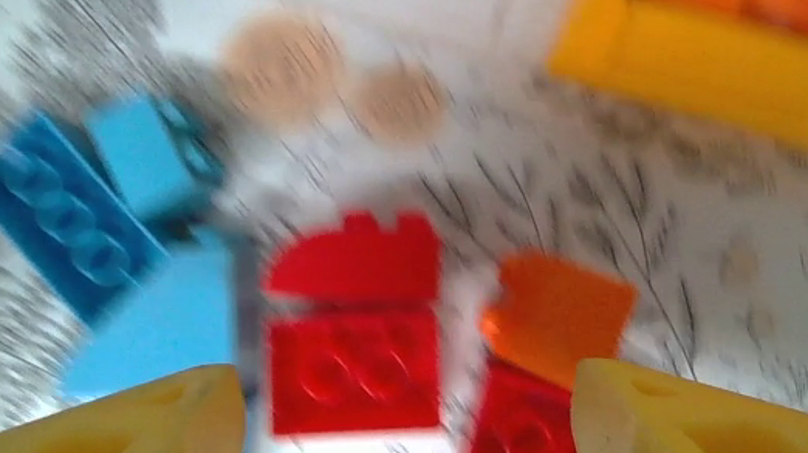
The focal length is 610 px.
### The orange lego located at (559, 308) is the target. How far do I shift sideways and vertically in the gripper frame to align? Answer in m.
right: 0.042 metres and down: 0.034 metres

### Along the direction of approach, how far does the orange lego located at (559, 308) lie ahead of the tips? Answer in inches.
2.4 inches

